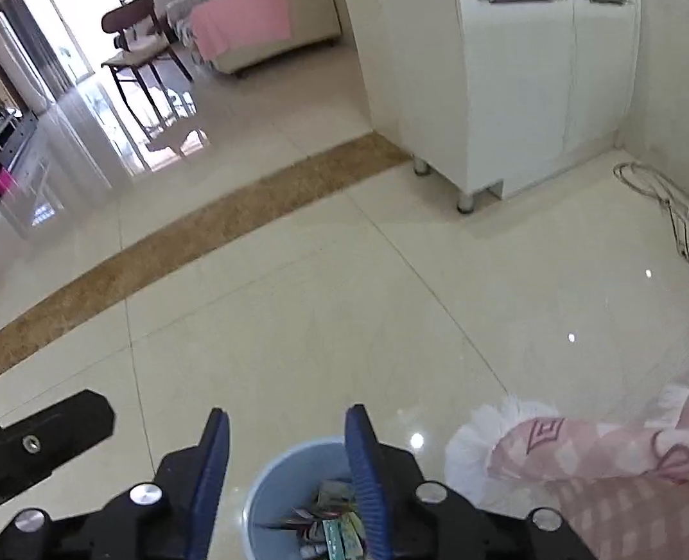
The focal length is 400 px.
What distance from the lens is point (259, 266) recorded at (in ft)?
3.572

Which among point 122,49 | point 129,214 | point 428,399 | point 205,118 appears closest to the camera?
point 428,399

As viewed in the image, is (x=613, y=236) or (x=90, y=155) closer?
(x=613, y=236)

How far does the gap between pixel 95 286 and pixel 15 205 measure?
63.06 inches

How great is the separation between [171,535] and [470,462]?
0.175 meters

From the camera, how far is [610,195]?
3.560ft

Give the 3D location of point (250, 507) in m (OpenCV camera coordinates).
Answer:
(-0.118, 0.304, 0.457)

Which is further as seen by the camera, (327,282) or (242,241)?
(242,241)

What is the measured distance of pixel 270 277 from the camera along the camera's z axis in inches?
41.67

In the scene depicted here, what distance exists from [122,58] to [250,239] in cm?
209.9

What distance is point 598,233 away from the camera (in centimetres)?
99.6

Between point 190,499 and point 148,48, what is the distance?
2894 mm

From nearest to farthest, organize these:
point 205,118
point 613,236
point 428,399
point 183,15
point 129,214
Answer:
point 428,399 → point 613,236 → point 129,214 → point 205,118 → point 183,15

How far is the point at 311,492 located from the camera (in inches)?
23.68

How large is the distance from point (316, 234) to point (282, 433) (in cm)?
58.2

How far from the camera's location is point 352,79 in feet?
6.070

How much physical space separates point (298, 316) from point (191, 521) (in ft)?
2.941

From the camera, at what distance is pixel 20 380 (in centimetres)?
96.4

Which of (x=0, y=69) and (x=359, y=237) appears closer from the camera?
(x=359, y=237)

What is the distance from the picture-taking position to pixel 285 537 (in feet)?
1.770

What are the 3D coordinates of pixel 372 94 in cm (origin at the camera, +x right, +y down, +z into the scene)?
(11.9, -66.1, 130.5)

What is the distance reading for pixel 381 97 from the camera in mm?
1253

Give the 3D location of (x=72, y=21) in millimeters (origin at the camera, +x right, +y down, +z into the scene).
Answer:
(-3209, -3465, 3329)
